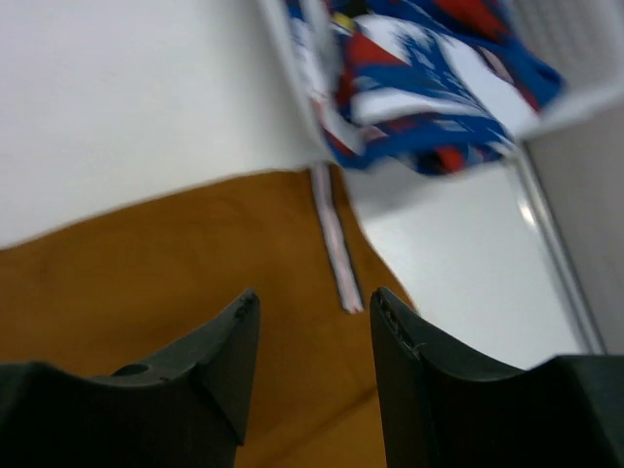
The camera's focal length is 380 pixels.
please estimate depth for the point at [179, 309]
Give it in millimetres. Approx. 305 millimetres.
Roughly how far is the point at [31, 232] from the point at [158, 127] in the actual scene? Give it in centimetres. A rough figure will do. Approx. 14 centimetres.
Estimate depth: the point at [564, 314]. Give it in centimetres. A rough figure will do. Approx. 36 centimetres.
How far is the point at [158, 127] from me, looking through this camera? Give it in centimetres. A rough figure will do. Approx. 34 centimetres.
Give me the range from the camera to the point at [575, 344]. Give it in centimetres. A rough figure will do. Approx. 36 centimetres.
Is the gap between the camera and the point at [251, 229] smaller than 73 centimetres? Yes.
